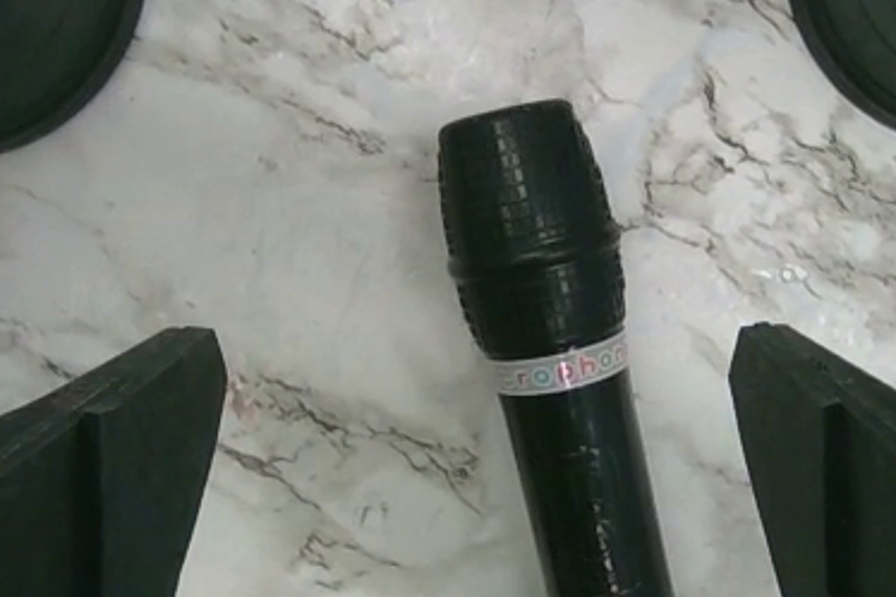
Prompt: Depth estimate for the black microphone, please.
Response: Approx. 22.8 centimeters

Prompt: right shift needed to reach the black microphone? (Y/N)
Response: Y

